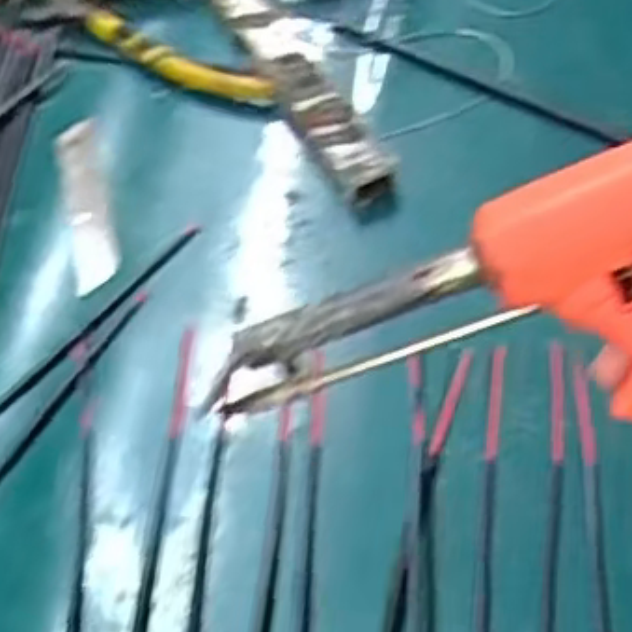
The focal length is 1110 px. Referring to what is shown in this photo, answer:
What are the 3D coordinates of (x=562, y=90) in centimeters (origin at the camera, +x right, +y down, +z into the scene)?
(11.5, -10.6, 51.1)

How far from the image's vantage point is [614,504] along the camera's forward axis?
41.0 centimetres

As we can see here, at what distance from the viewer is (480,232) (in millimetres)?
301

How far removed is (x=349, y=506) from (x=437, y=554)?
1.42 inches

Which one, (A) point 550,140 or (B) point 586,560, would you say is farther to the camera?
(A) point 550,140

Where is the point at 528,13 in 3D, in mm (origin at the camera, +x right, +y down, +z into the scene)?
(106, -151, 543)

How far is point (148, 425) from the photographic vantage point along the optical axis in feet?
1.455

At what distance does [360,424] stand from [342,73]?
0.614ft

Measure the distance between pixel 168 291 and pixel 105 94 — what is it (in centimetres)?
12.3

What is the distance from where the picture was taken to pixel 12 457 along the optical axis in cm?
44.3

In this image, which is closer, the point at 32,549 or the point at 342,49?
the point at 32,549

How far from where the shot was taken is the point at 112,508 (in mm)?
425

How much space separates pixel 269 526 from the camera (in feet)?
1.364

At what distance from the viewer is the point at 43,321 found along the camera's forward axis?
47.0cm

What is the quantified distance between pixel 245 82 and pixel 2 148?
11.8 centimetres

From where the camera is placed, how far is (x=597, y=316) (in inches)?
11.91

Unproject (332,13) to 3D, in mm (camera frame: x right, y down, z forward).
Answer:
(8, -153, 550)

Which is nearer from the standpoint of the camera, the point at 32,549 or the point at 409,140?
the point at 32,549

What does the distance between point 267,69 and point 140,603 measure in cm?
24.9

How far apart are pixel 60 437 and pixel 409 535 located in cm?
14.4

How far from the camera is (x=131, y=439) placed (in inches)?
17.34
